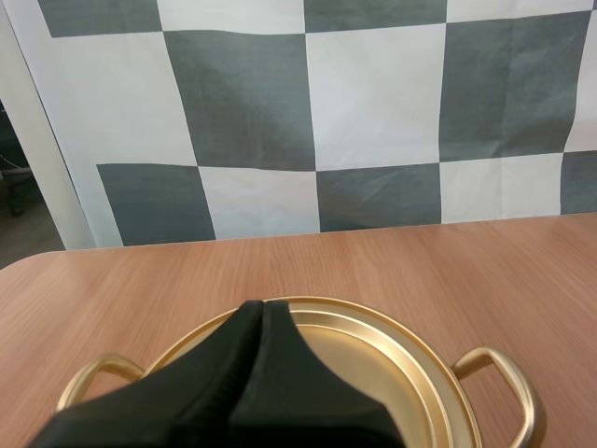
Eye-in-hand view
Is it more than 400 millimeters from the camera to the golden pot near (x=392, y=351)?
no
Of point (x=22, y=230) and point (x=146, y=53), which lies nearer to the camera? Reply in plain English.
Going with point (x=146, y=53).
How far apart, point to point, are the golden pot near (x=392, y=351) and the tabletop near (x=373, y=261) in millimeters? Roughly is fine. Reply in plain English.
194 millimeters or so.
Estimate how far from the lens the tabletop near (x=373, y=261) is. Answer in millimeters. Roughly is fine. Reply in plain English.
I'd estimate 398 millimeters.
